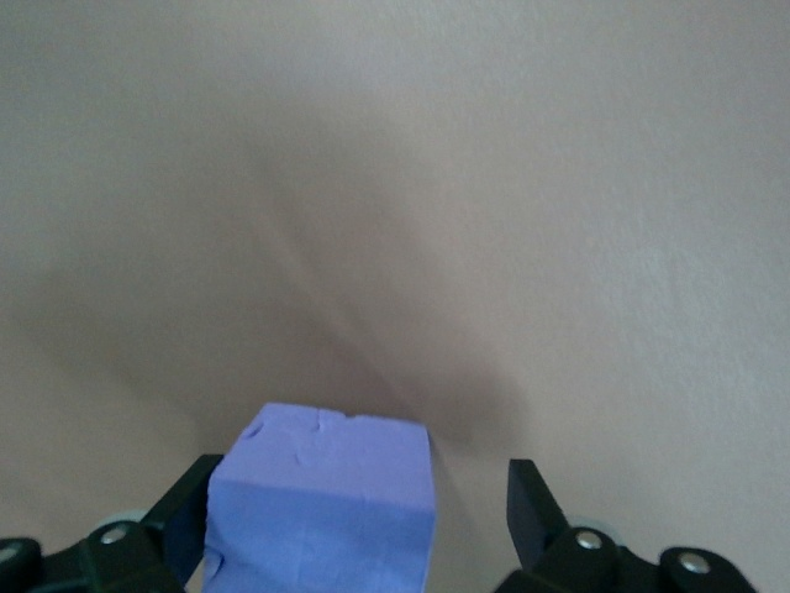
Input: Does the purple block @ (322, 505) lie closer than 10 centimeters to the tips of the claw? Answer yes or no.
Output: Yes
